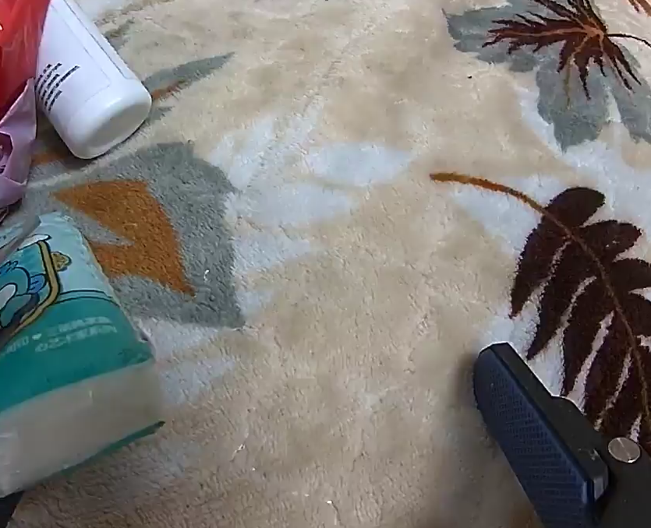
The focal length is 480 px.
<question>What's the distance from my viewpoint to the white bottle @ column 75, row 66?
A) 0.06 metres B) 0.25 metres C) 0.12 metres</question>
<answer>C</answer>
<question>What's the spatial distance between the white bottle @ column 75, row 66 and the surface at column 627, row 268?
A) 0.09 metres B) 0.18 metres</question>
<answer>B</answer>
<question>Give the depth of the surface at column 565, row 62 relative to the camera.
A) 0.09 metres B) 0.19 metres</question>
<answer>B</answer>
<question>Which object lies further away from the lens, the surface at column 190, row 457 or the surface at column 54, row 167?
A) the surface at column 54, row 167 B) the surface at column 190, row 457</question>
<answer>A</answer>
<question>Please determine how far apart the surface at column 190, row 457 and the surface at column 290, row 238 are.
A) 0.06 metres B) 0.02 metres C) 0.04 metres D) 0.01 metres</question>
<answer>A</answer>
